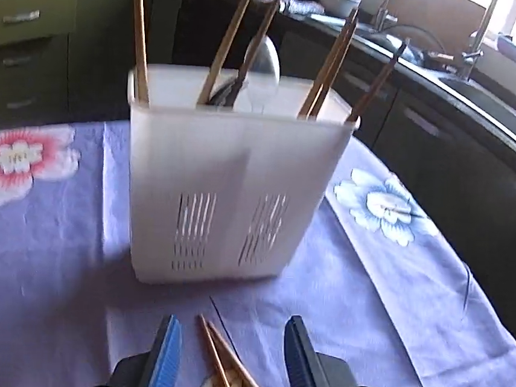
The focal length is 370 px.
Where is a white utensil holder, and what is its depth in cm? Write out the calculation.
Location: (226, 188)
Edge pixels: (130, 174), (333, 171)
Size in the image = sqrt((333 - 130)^2 + (174 - 171)^2) = 203 px
True size: about 13.3 cm
Depth = focal length * true size / size in the image = 370 * 13.3 / 203 = 24.2 cm
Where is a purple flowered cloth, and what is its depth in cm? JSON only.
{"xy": [21, 300], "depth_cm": 25.8}
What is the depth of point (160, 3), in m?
1.408
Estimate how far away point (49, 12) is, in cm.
115.7
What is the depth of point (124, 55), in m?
1.580
